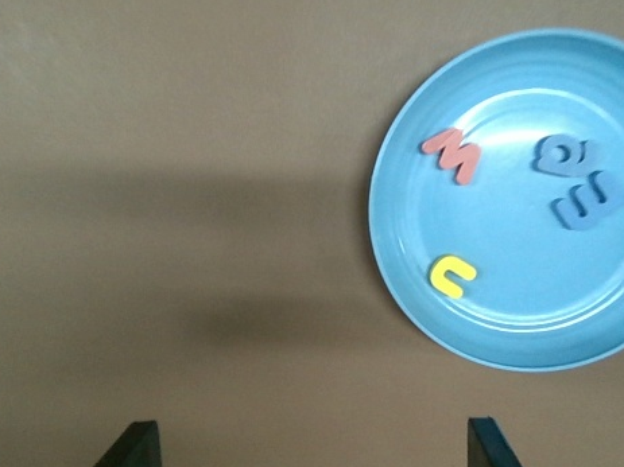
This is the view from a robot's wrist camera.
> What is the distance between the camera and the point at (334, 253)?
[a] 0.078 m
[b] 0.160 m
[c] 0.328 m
c
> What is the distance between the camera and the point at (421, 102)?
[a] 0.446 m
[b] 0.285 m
b
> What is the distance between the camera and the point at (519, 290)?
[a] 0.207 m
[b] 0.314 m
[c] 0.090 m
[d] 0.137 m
b
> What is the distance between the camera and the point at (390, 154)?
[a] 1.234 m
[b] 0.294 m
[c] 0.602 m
b
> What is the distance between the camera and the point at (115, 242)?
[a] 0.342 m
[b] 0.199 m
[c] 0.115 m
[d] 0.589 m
a
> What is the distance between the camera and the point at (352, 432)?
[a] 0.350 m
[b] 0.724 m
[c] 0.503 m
a
